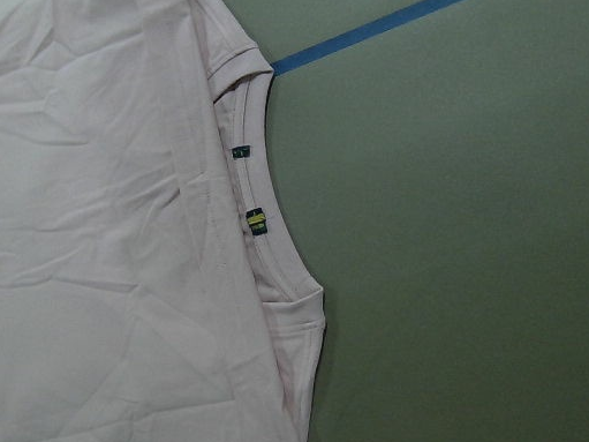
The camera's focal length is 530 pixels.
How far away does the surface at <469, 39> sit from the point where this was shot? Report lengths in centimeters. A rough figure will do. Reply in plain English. Maybe 34 cm.
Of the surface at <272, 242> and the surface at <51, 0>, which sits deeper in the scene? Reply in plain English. The more distant is the surface at <51, 0>.
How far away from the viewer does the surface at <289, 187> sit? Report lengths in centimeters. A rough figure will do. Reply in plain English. It's about 36 cm away.
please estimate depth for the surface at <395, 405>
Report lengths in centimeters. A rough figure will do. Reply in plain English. Somewhere near 33 cm.
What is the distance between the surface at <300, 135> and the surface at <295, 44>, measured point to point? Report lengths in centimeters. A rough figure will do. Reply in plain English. I get 6 cm.
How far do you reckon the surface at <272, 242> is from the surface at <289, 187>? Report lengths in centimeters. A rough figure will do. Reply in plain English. ~4 cm
